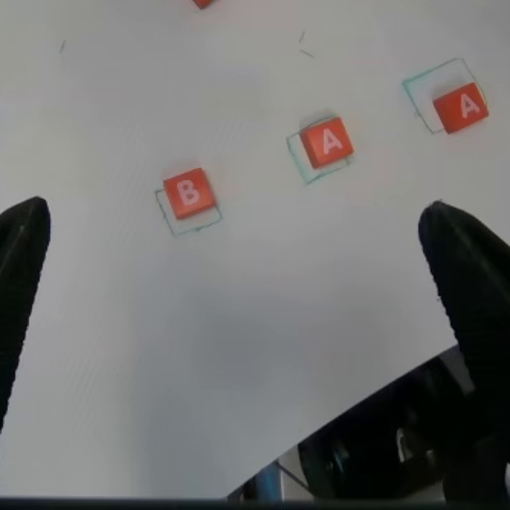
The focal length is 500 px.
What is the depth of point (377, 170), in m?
0.388
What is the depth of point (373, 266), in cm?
38.5
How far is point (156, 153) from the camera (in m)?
0.373
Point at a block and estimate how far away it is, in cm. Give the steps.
Location: (461, 106)
Edge pixels: (441, 118), (482, 98)
Apparent span = sqrt((482 - 441)^2 + (118 - 98)^2) = 46 px
True span: about 3.3 cm
Depth = focal length * true span / apparent span = 500 * 3.3 / 46 = 35.9 cm
